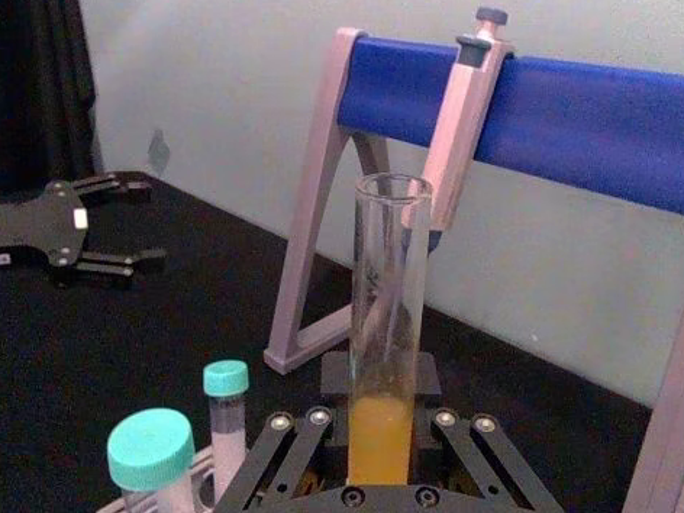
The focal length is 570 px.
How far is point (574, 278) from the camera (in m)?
0.465
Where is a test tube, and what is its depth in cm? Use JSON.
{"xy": [389, 380], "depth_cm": 13.1}
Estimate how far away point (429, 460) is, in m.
0.133
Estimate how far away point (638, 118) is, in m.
0.294
